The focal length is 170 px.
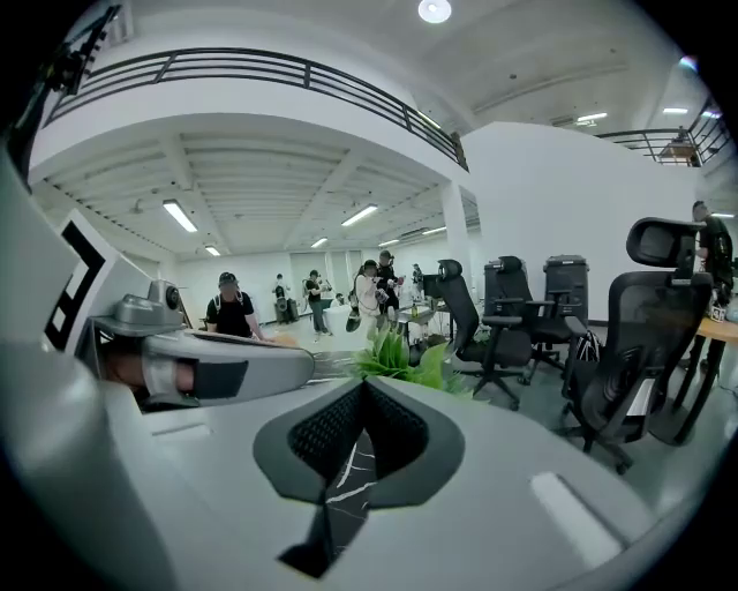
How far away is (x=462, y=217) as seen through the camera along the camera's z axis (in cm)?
239.7

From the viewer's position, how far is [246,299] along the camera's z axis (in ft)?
5.63

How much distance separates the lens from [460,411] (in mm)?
78

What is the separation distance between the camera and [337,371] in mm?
651

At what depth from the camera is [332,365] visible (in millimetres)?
703

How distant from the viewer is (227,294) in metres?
1.48

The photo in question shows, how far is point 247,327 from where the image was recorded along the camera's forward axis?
1.72 metres
